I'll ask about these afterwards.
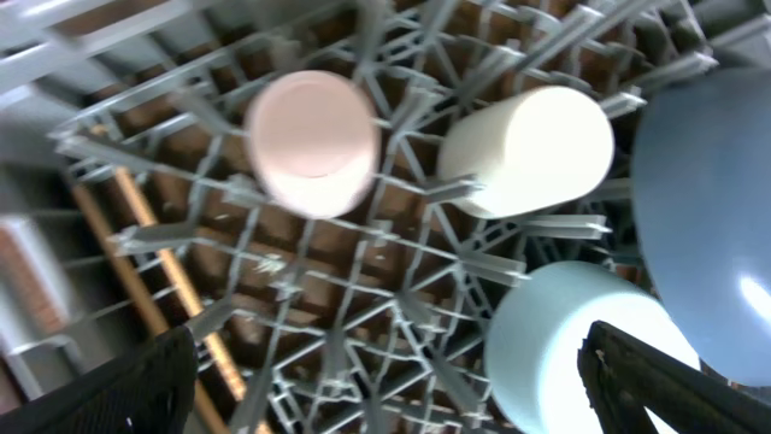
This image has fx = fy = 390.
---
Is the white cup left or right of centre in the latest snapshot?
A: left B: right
B
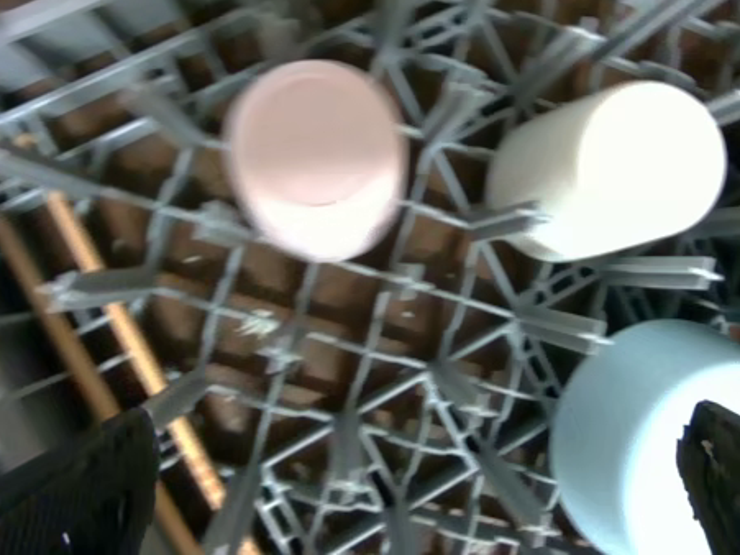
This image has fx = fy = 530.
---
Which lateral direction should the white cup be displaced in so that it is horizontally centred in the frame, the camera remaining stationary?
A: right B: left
B
